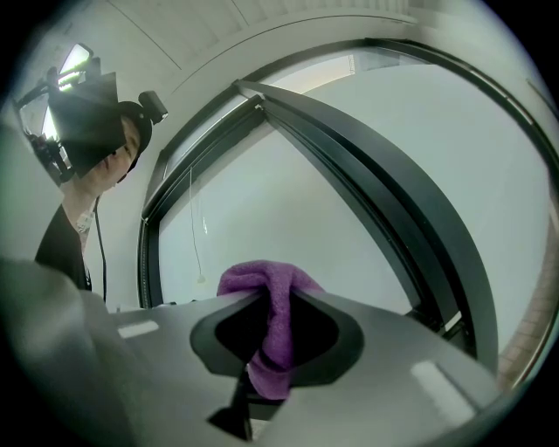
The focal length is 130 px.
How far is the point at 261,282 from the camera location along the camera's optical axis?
9.9cm

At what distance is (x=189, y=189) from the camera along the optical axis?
0.539 m

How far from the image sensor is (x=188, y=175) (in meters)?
0.508

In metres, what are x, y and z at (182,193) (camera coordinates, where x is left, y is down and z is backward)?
(0.479, -0.138, -0.548)

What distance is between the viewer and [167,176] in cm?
49.2

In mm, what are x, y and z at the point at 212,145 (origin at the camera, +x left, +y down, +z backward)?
(286, -322, -475)

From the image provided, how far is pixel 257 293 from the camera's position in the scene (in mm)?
90

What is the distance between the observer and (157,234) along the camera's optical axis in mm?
551

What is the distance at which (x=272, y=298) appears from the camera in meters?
0.093

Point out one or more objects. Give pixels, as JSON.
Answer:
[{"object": "cloth", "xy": [266, 280]}]

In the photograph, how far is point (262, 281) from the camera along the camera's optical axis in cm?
9.9
